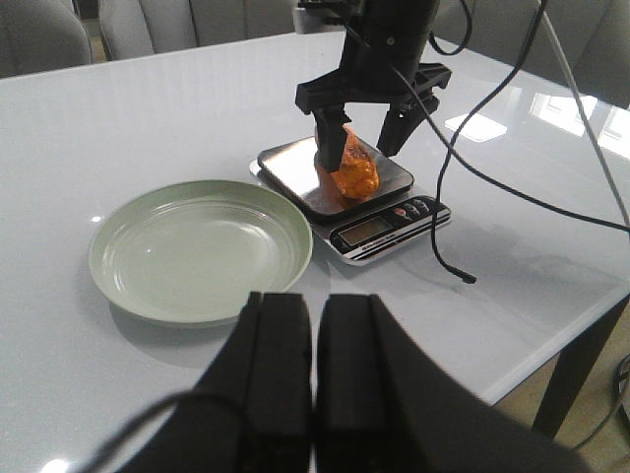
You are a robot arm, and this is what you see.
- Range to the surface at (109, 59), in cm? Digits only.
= 103.0
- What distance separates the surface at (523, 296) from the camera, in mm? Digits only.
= 451
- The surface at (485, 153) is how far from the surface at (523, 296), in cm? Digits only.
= 26.8
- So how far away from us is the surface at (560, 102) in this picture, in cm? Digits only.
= 81.6
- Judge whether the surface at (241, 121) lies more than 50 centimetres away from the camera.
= Yes
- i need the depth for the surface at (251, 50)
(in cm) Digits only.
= 93.5
